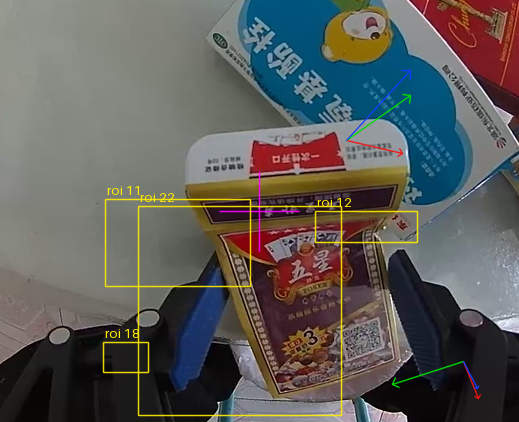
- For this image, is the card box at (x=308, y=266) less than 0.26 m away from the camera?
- Yes.
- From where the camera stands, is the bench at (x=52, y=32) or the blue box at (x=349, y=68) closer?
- The blue box.
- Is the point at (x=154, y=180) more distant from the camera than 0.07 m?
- Yes.
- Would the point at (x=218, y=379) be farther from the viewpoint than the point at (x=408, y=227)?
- Yes.
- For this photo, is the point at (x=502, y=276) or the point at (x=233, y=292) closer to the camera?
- The point at (x=233, y=292).
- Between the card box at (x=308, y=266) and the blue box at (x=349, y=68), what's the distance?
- 0.066 m.
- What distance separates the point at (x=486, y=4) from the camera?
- 0.085 m.
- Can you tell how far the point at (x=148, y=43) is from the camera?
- 0.120 m.
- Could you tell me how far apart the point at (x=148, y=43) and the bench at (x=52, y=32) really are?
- 0.059 m.
